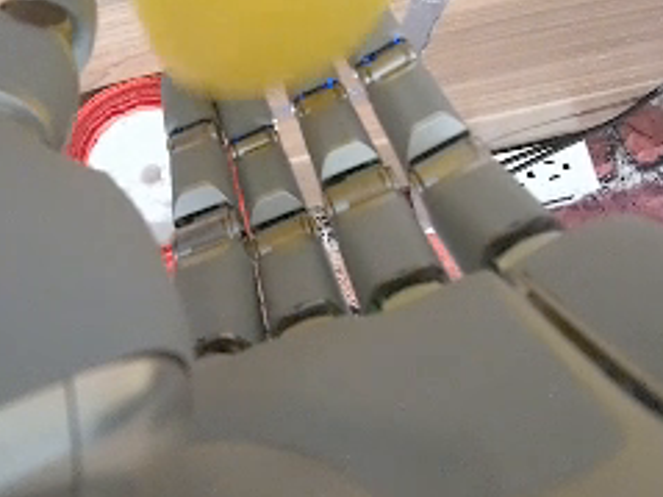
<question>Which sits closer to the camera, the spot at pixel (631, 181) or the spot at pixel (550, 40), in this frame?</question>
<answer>spot at pixel (550, 40)</answer>
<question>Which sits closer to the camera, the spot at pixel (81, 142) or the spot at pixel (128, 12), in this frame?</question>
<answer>spot at pixel (128, 12)</answer>
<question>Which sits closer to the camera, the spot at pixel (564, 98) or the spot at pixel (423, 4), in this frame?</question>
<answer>spot at pixel (423, 4)</answer>
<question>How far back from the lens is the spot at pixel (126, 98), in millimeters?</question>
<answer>254</answer>
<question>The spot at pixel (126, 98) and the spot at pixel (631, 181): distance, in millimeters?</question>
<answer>509</answer>
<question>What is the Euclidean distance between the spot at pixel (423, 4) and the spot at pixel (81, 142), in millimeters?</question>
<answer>158</answer>
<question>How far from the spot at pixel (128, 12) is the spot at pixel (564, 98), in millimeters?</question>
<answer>337</answer>
